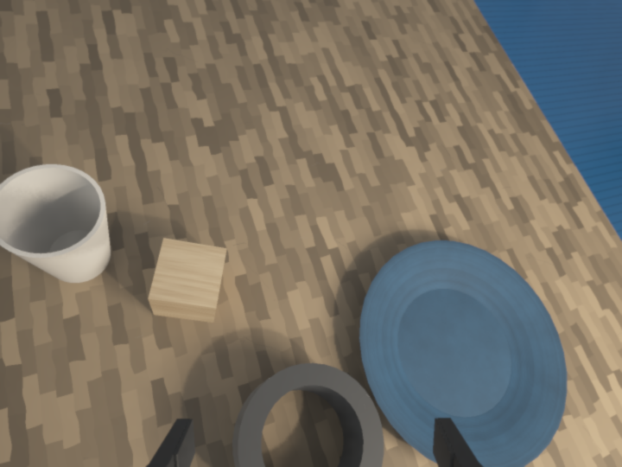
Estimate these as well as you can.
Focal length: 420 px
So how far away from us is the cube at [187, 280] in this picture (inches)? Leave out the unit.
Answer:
13
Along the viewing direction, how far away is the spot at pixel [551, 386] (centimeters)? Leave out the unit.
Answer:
40
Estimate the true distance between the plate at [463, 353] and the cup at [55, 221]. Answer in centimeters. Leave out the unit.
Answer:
38
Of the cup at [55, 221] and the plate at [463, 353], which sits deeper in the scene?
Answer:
plate
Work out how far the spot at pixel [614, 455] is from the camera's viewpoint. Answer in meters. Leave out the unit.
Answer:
0.41
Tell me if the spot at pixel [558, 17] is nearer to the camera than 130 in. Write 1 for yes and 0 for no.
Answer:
1
